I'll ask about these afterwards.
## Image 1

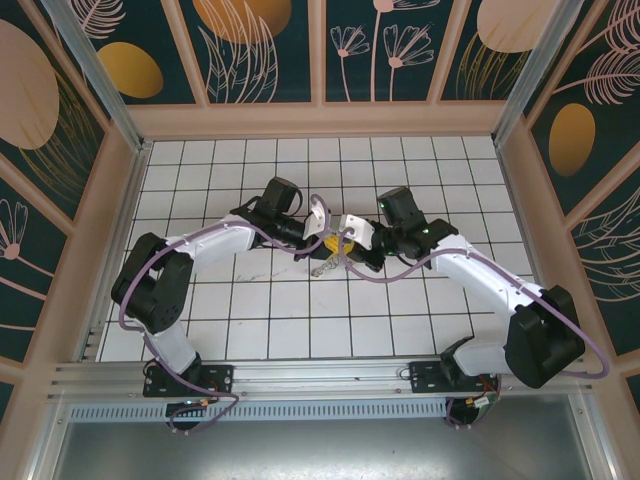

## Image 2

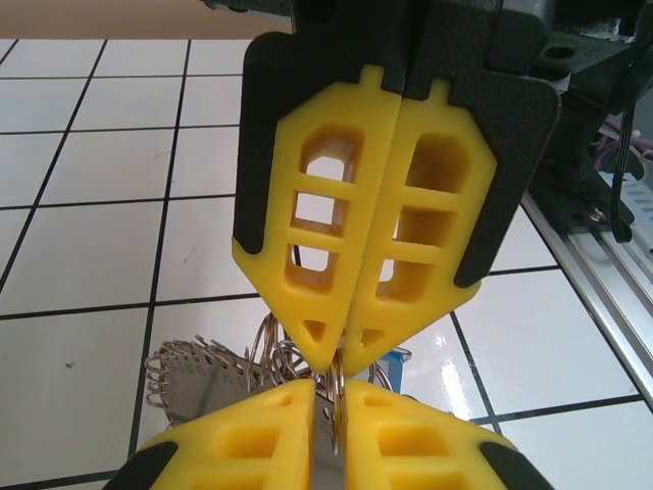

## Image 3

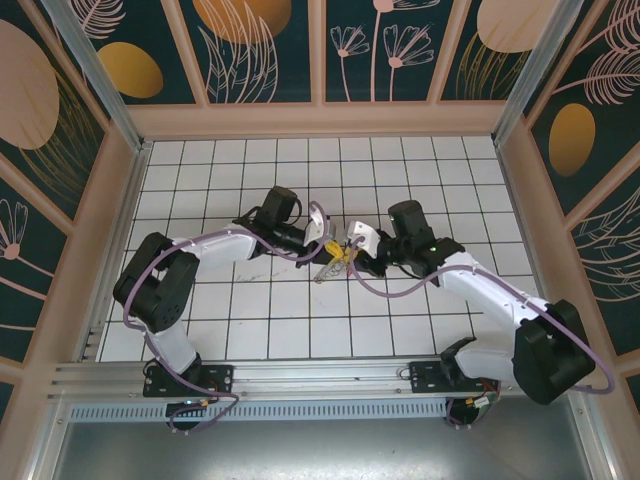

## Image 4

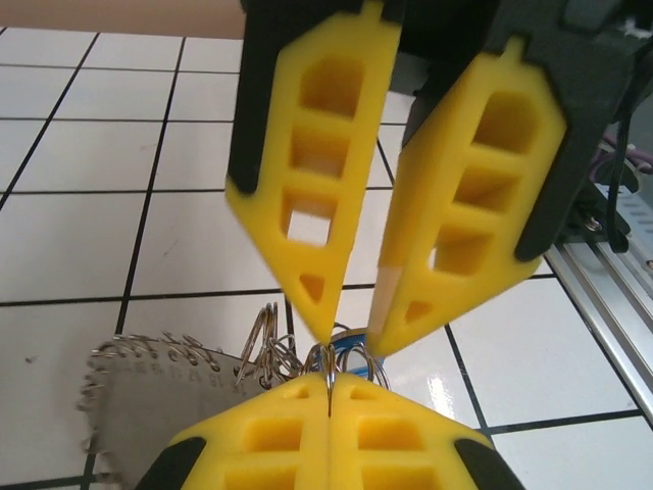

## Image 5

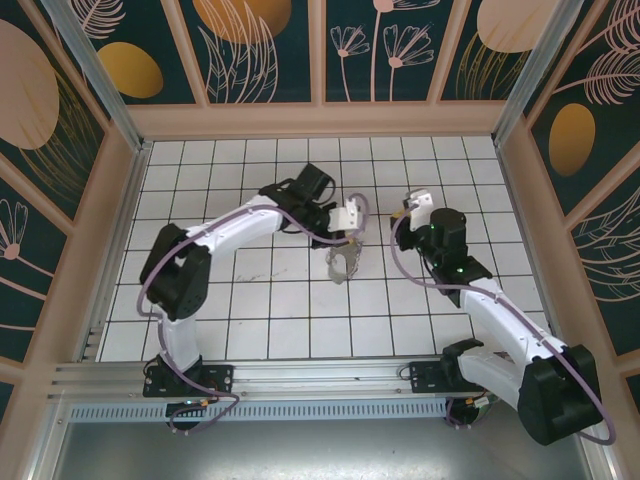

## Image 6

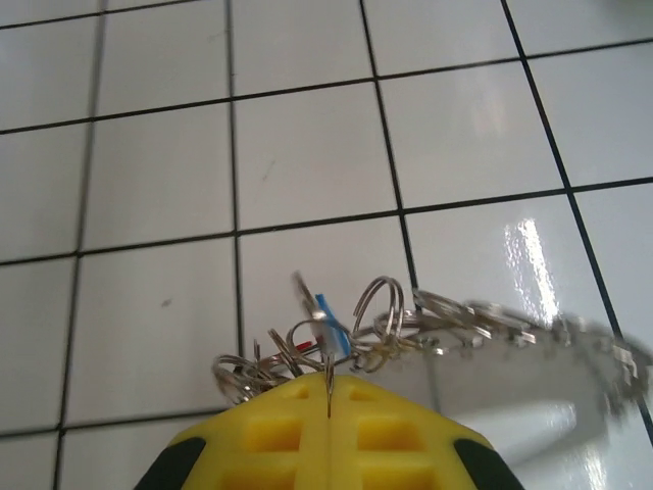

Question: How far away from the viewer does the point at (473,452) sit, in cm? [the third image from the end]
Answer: Approx. 6.1 centimetres

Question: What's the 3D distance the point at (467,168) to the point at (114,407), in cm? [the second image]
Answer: Approx. 23.3 centimetres

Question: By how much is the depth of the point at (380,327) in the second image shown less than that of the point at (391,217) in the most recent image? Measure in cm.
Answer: 15.2 centimetres

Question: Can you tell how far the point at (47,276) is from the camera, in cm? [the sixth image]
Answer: Approx. 24.5 centimetres

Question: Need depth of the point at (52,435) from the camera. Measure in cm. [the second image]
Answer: Approx. 21.3 centimetres

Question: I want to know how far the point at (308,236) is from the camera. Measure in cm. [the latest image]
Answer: Approx. 24.1 centimetres

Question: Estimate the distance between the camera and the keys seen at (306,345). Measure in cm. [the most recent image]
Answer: Approx. 22.0 centimetres

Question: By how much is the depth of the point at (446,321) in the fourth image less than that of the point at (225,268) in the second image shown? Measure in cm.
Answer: 20.4 centimetres

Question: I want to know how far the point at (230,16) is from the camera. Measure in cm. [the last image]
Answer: Approx. 30.3 centimetres

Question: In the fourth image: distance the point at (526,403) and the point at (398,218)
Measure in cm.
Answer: Approx. 19.1 centimetres

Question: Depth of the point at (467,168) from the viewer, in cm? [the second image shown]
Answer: Approx. 7.4 centimetres

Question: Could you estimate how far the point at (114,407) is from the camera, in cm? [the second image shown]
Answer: Approx. 22.4 centimetres

